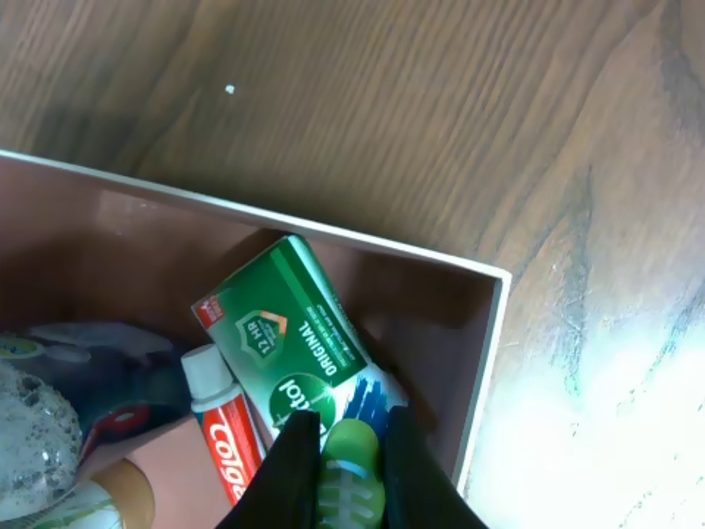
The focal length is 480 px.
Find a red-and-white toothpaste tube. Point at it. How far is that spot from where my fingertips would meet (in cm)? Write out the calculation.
Where the fingertips would meet: pixel (331, 434), depth ≈ 9.5 cm
Red-and-white toothpaste tube: pixel (221, 406), depth ≈ 19.4 cm
Ahead = object depth - fingertip depth = 19.4 - 9.5 = 9.9 cm
Right of the fingertips ≈ -4.6 cm
Down from the fingertips ≈ 2.3 cm
Distance = sqrt(ahead^2 + right^2 + down^2) = sqrt(9.9^2 + (-4.6)^2 + 2.3^2) = 11.2 cm
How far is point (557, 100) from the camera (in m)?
0.20
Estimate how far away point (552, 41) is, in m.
0.21
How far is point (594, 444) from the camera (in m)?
0.20
